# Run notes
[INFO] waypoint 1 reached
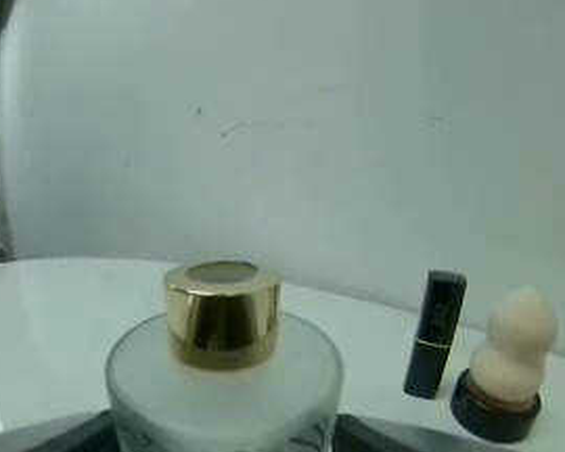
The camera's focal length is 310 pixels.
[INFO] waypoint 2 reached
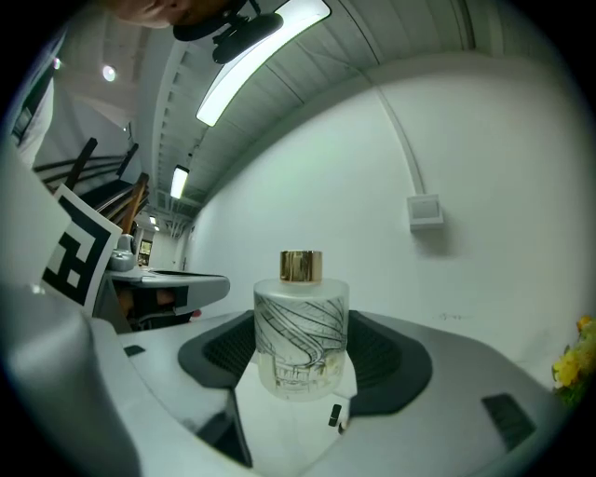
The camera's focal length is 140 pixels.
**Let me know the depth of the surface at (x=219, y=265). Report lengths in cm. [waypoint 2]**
Around 111.0 cm

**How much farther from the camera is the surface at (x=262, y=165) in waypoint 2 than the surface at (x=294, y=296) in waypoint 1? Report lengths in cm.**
70.9 cm

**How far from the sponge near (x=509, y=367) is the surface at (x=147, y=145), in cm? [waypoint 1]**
Around 59.0 cm

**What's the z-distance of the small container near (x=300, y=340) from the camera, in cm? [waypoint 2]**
Around 6.5 cm

